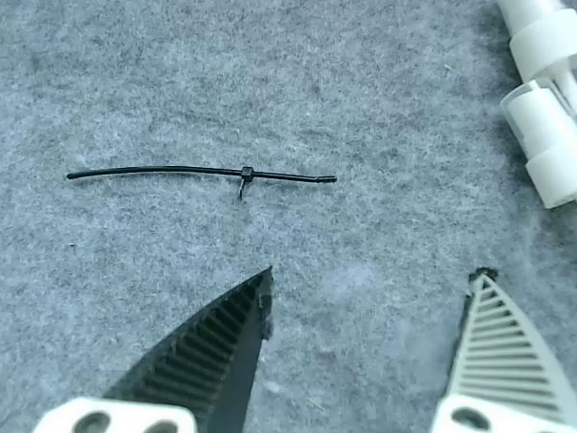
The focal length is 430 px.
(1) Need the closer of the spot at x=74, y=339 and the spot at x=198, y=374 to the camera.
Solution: the spot at x=198, y=374
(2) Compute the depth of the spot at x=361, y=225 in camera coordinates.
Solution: 160 millimeters
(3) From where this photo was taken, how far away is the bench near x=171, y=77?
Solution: 183 millimeters
